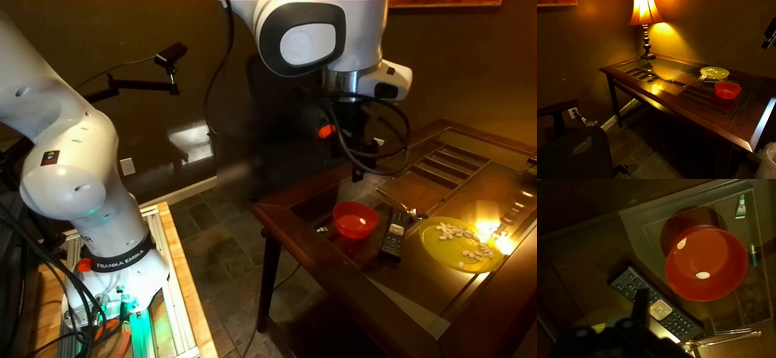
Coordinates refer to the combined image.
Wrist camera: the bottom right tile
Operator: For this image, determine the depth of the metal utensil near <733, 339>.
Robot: roughly 25.0 inches
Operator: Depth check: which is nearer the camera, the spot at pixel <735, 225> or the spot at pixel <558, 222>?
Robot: the spot at pixel <558, 222>
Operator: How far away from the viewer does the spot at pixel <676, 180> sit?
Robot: roughly 14.5 inches
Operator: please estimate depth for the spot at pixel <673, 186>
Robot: roughly 14.6 inches
